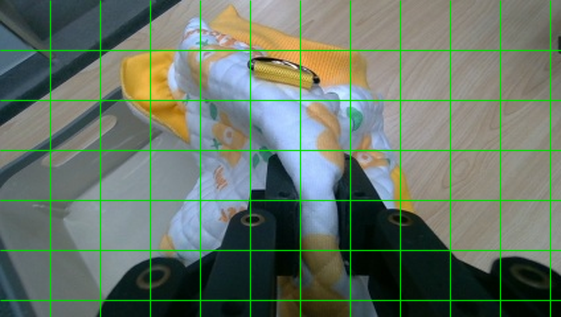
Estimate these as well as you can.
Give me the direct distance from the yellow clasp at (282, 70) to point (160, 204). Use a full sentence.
The 3D distance between the yellow clasp at (282, 70) and point (160, 204) comes to 0.284 meters.

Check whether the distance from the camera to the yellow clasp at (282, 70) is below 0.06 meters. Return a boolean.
False

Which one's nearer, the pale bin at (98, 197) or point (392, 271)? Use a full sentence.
Between the pale bin at (98, 197) and point (392, 271), the lens is nearest to point (392, 271).

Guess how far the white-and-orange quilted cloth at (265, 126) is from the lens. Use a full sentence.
Seen from the camera, the white-and-orange quilted cloth at (265, 126) lies at a depth of 0.093 meters.

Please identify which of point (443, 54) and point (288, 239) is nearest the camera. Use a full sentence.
Measured from the camera, the closer of point (443, 54) and point (288, 239) is point (288, 239).

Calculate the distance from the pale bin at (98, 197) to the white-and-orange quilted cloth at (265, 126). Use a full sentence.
A string stretched from the pale bin at (98, 197) to the white-and-orange quilted cloth at (265, 126) would measure 0.331 meters.

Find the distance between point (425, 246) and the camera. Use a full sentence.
In this image, the depth of point (425, 246) is roughly 0.062 meters.

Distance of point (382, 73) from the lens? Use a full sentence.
Looking through the camera, point (382, 73) is about 0.374 meters away.

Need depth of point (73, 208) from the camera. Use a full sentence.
The distance between the camera and point (73, 208) comes out to 0.334 meters.

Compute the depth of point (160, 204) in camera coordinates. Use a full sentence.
The camera sees point (160, 204) at a depth of 0.332 meters.

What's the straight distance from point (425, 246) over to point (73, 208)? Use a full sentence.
A straight line from point (425, 246) to point (73, 208) would be 0.389 meters long.

